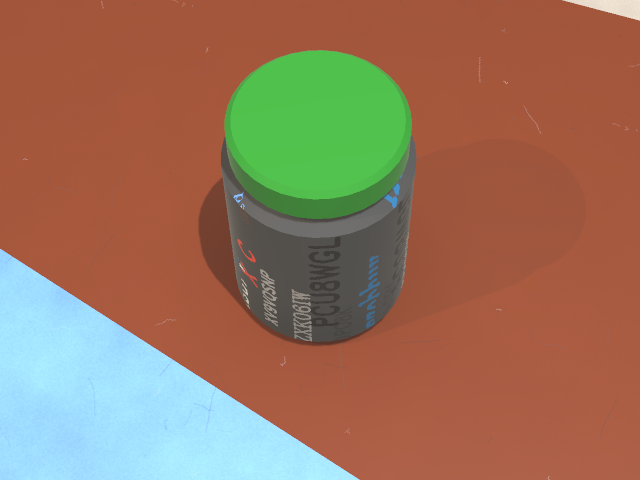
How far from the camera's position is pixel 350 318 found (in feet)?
1.393

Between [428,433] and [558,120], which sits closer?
[428,433]

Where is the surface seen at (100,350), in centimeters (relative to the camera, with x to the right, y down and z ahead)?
(-8.2, 4.1, 44.1)

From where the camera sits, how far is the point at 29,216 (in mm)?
474

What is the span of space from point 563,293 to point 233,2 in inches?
7.90

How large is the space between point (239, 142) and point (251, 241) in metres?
0.039

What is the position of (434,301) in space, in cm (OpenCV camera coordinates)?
(4.4, 2.3, 45.1)

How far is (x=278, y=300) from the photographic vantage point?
41.7 centimetres

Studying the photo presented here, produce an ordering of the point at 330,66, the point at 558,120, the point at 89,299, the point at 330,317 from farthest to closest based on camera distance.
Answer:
the point at 558,120
the point at 89,299
the point at 330,317
the point at 330,66

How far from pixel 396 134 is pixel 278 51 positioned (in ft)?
0.527

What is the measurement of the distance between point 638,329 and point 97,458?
20.5cm

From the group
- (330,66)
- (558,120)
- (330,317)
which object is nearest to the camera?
(330,66)

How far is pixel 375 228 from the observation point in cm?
38.1

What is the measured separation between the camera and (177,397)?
43.1cm

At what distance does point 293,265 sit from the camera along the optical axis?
1.285ft

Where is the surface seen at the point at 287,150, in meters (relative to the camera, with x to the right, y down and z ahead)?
(-0.010, -0.028, 0.368)

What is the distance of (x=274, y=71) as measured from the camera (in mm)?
385

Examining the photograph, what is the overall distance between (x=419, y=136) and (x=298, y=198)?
0.143 metres

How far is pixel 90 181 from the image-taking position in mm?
482

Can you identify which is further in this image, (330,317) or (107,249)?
(107,249)

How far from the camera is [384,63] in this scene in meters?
0.514

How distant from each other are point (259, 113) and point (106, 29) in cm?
17.6
